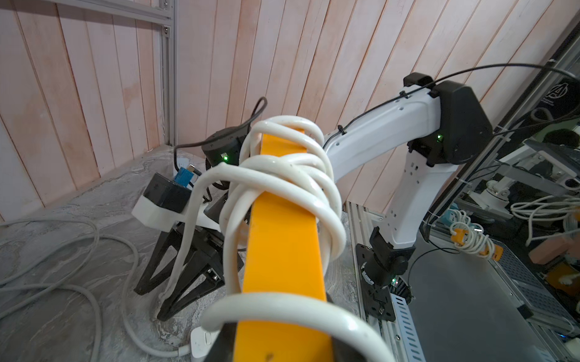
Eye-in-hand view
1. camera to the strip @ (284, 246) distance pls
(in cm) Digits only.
8.3
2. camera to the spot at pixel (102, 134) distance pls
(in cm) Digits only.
52.8
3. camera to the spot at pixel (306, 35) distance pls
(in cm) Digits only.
60.2
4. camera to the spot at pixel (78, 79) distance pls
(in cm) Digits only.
44.1
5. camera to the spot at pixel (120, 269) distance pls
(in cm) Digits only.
37.2
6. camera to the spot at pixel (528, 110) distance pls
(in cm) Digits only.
57.6
